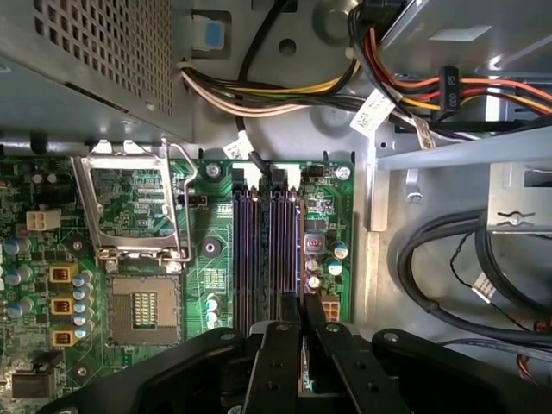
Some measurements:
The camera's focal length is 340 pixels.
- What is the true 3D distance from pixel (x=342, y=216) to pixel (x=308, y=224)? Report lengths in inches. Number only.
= 0.8
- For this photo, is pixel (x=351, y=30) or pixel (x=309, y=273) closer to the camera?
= pixel (x=351, y=30)
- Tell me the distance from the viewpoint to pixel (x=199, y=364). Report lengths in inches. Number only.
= 3.8
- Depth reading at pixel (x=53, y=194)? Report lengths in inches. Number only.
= 7.3
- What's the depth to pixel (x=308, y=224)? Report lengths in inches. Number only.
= 7.6
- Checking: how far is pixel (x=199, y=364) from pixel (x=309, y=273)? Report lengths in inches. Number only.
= 4.0
